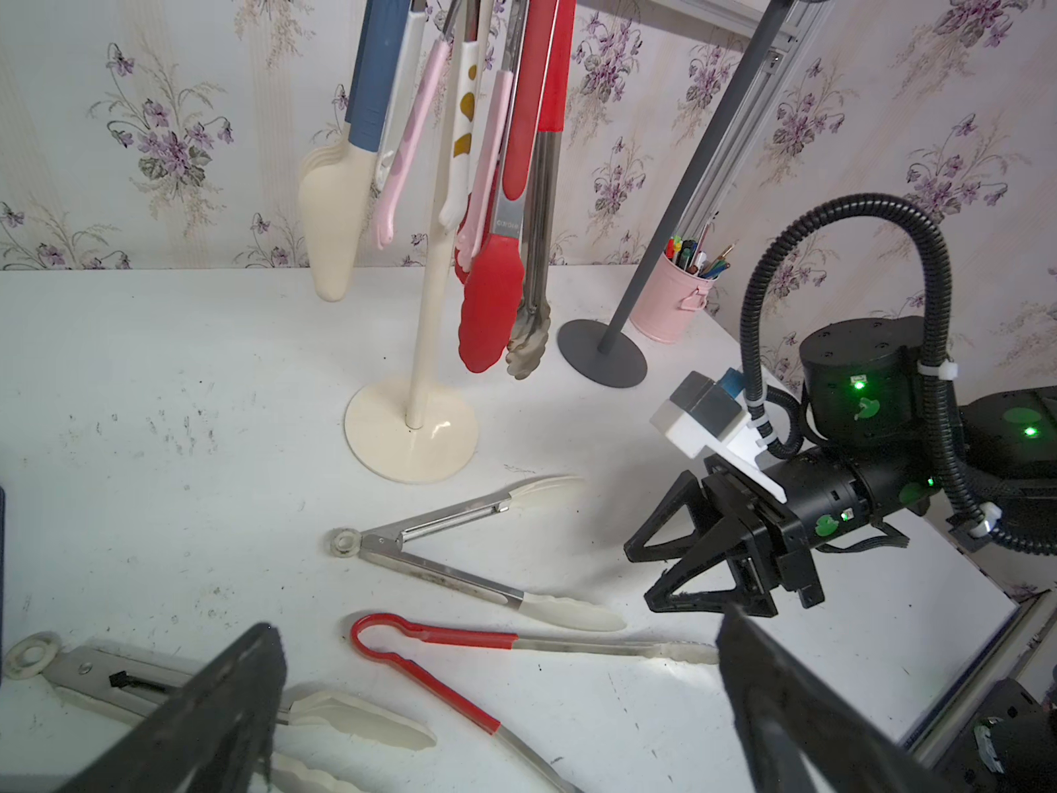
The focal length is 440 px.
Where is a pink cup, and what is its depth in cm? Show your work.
Pixel: (676, 293)
Endpoints: (652, 339), (686, 273)
Apparent span = sqrt((686 - 652)**2 + (339 - 273)**2) = 74 px
Actual span ~ 10.9 cm
Depth = focal length * actual span / apparent span = 440 * 10.9 / 74 = 64.8 cm
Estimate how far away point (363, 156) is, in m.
0.261
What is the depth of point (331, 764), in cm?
27.5
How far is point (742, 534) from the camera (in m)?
0.281
